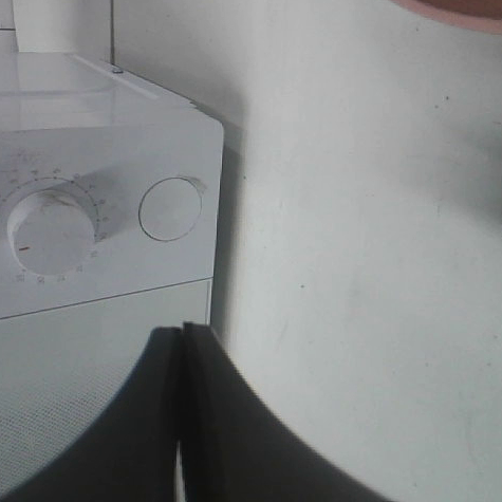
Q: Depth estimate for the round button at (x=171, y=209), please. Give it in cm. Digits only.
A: 27.6
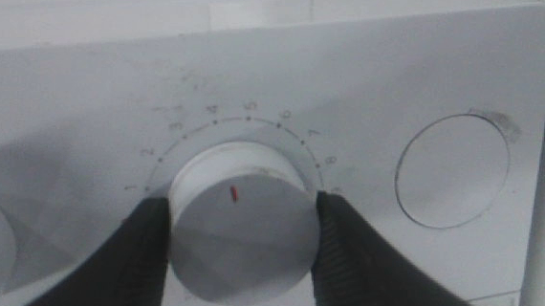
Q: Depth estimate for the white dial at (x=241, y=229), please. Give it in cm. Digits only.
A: 11.0
